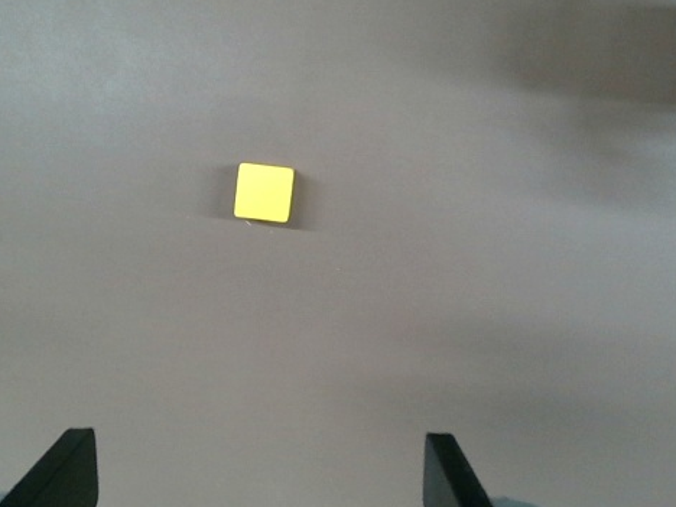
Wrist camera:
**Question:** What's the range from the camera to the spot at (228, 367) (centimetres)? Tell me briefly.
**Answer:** The range from the camera to the spot at (228, 367) is 58.2 cm.

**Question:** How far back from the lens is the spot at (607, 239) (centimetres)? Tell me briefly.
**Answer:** The spot at (607, 239) lies at roughly 58.1 cm from the camera.

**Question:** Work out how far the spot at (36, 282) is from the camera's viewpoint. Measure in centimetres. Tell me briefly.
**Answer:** The range from the camera to the spot at (36, 282) is 55.7 cm.

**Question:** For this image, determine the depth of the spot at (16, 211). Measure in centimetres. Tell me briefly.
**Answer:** The spot at (16, 211) has a depth from the camera of 54.5 cm.

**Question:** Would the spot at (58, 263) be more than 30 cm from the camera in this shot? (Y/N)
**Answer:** Y

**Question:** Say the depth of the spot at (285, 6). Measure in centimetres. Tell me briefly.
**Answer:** In this image, the depth of the spot at (285, 6) is roughly 53.0 cm.

